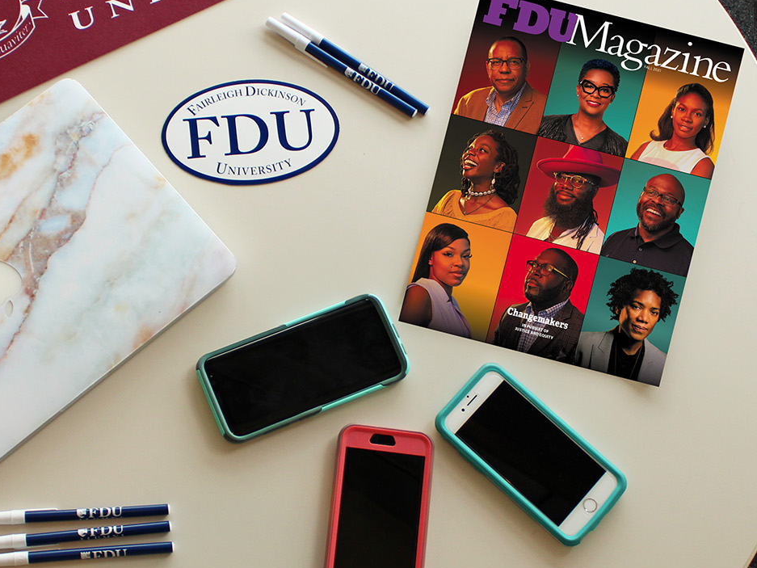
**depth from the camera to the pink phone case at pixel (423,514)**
Roughly 32.0 inches.

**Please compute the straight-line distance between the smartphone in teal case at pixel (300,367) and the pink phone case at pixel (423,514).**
approx 5.7 inches

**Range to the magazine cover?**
Somewhere near 33.8 inches.

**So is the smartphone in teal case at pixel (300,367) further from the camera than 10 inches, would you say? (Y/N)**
Y.

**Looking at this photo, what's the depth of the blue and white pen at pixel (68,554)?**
I'd say 31.4 inches.

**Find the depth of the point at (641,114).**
34.2 inches from the camera.

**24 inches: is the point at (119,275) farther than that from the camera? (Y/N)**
Y.

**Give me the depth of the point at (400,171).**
34.0 inches or so.

